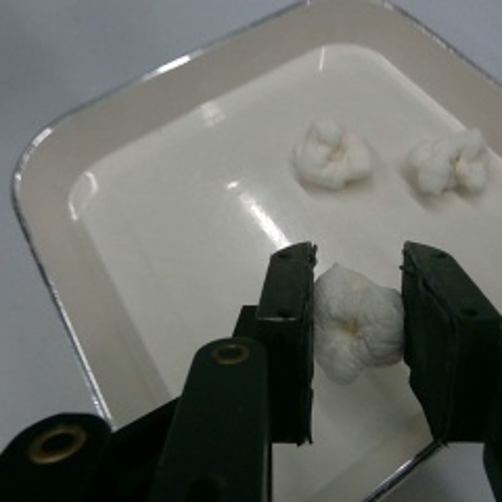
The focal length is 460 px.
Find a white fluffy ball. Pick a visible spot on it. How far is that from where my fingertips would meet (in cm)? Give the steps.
Where the fingertips would meet: at (355, 277), depth ≈ 11.2 cm
White fluffy ball: at (356, 323), depth ≈ 8.5 cm
Forward = object depth - fingertip depth = 8.5 - 11.2 = -2.7 cm
Right of the fingertips ≈ -0.2 cm
Down from the fingertips ≈ 0.7 cm
Total distance = sqrt(forward^2 + right^2 + down^2) = sqrt((-2.7)^2 + (-0.2)^2 + 0.7^2) = 2.8 cm
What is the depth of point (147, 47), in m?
0.198
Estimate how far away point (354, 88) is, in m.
0.176
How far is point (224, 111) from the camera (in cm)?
17.5
